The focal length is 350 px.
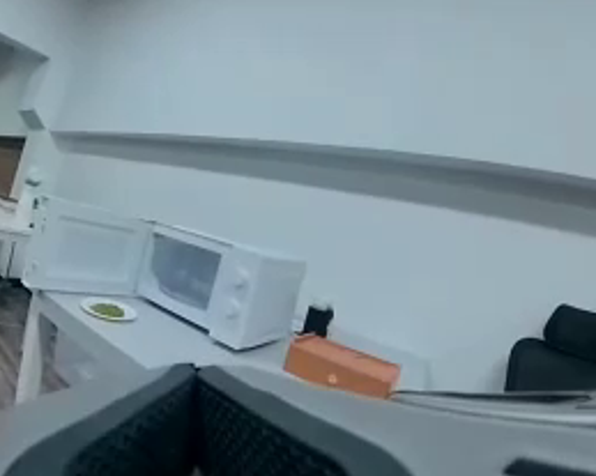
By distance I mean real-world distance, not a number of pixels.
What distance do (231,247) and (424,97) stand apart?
1.02 meters

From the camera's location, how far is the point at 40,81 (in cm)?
231.3

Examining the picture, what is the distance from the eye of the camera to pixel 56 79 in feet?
7.85

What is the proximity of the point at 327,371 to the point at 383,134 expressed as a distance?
0.99m

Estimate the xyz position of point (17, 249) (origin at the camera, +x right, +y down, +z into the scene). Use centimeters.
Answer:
(-254.3, 16.3, 252.3)

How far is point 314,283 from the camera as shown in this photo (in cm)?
161.0

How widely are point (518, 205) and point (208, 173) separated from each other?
1504 millimetres

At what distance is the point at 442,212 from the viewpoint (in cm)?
144.4

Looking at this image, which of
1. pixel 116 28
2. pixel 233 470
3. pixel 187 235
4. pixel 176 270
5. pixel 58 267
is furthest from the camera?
pixel 116 28

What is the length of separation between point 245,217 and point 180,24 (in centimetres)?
138.5

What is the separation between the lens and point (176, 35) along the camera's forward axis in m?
1.93

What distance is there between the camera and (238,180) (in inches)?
71.71

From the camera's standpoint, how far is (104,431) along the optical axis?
2.62 inches

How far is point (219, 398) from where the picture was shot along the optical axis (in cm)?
9.6

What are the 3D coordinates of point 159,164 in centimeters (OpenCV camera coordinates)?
(-86.3, -46.8, 204.4)

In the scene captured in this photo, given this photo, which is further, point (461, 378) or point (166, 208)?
point (166, 208)

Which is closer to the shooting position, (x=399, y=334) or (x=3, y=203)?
(x=399, y=334)

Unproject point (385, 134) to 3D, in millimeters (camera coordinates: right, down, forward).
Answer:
(366, -413, 1413)

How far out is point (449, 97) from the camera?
1328 mm

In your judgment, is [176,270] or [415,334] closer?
[176,270]

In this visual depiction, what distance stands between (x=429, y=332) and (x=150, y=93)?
201.6 centimetres

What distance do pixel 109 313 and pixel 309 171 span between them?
3.817 feet

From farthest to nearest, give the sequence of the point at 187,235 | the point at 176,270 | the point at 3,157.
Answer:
the point at 3,157 > the point at 176,270 > the point at 187,235
